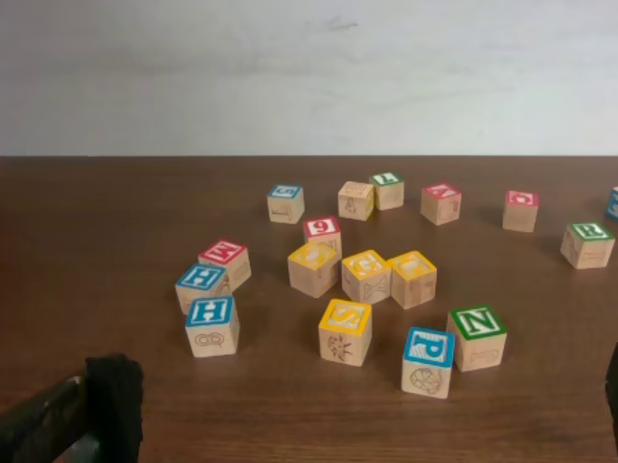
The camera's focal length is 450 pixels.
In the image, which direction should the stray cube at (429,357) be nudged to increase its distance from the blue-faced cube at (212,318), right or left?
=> right
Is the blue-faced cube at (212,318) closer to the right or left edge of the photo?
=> left
